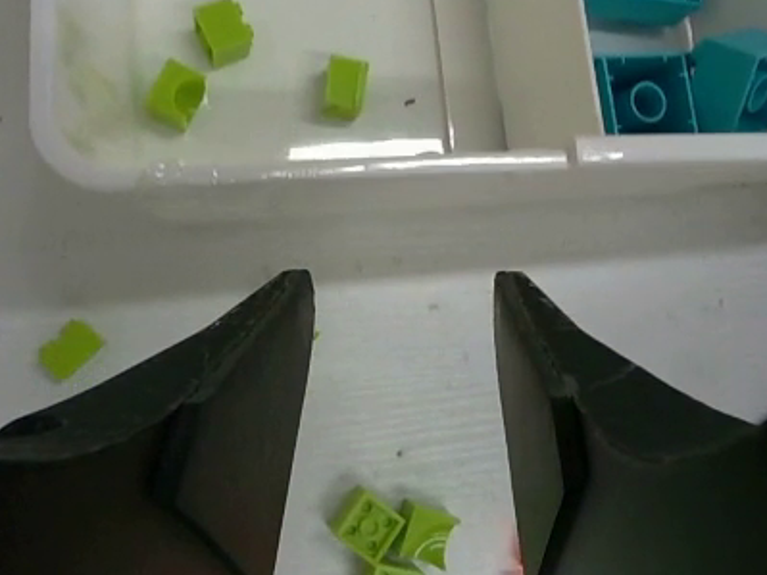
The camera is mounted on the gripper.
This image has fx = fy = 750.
### Viewing this photo upside down, on which side of the lime green brick at (346, 74) does the lime green lego at (222, 29) appear: right or left?
right

### With x increasing rightward in the image, would sorting the list [the lime green lego at (222, 29), the lime green brick at (346, 74)] by descending x leave it unchanged?
no

